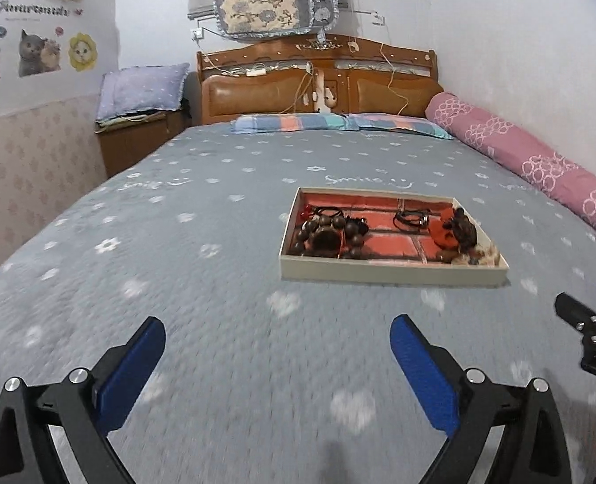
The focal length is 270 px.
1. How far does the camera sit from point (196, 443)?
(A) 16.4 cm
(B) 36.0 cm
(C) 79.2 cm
A
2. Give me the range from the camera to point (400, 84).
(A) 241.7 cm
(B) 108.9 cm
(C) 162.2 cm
C
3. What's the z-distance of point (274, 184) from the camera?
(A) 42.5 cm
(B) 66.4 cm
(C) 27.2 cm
B
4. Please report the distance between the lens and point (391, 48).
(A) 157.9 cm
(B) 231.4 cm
A
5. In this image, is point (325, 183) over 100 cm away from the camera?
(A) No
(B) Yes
A
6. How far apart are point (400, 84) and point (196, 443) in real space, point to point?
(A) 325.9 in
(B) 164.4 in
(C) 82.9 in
C
